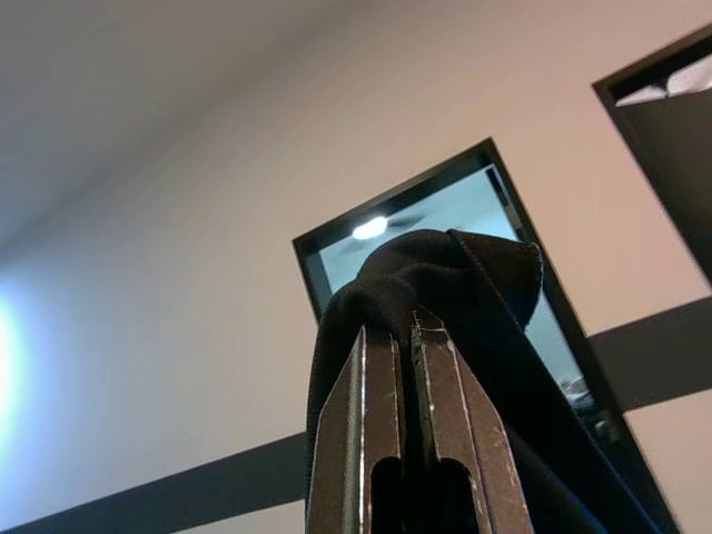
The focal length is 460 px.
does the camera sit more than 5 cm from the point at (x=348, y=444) yes
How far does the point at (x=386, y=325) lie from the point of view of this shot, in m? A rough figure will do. Close to 0.09 m.
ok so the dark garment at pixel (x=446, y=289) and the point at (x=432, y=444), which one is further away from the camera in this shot The farther one is the dark garment at pixel (x=446, y=289).
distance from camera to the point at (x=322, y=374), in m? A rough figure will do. It's about 0.11 m away.
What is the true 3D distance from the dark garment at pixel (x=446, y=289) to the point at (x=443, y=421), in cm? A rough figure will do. Best guess: 5 cm.
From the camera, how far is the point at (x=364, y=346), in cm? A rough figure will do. That's 8 cm.
